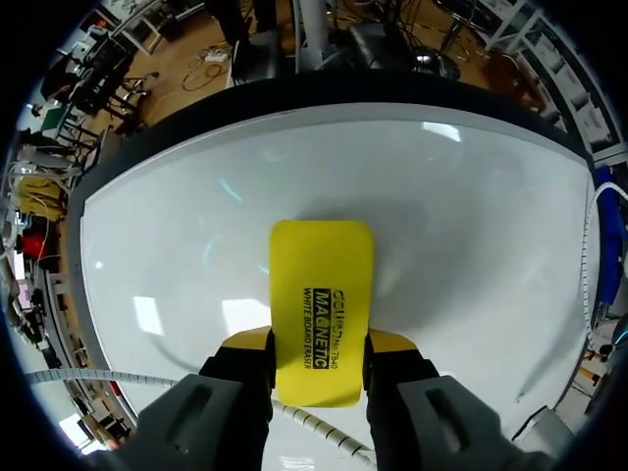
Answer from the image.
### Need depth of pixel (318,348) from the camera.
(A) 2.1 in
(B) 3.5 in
B

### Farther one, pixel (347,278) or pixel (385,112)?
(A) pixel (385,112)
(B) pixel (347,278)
A

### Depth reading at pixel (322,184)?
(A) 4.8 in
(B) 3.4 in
A

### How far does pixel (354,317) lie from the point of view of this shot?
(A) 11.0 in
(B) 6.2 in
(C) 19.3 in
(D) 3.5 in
D

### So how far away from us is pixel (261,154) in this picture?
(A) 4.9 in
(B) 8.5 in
A

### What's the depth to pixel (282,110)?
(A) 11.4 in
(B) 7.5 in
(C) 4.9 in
C

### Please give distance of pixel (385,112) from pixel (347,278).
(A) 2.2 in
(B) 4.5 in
B

